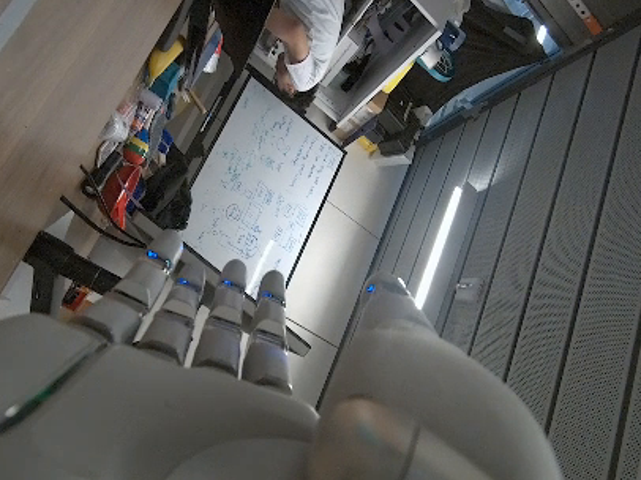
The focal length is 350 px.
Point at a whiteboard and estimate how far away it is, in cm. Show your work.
Location: (267, 172)
Opposite edges: (204, 162), (314, 217)
Span in pixels = sqrt((314 - 204)**2 + (217 - 162)**2) = 123 px
Real span ~ 71.9 cm
Depth = focal length * real span / span in pixels = 350 * 71.9 / 123 = 204.6 cm
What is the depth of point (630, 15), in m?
1.56
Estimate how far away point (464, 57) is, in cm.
188.3
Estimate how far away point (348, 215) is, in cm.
255.6
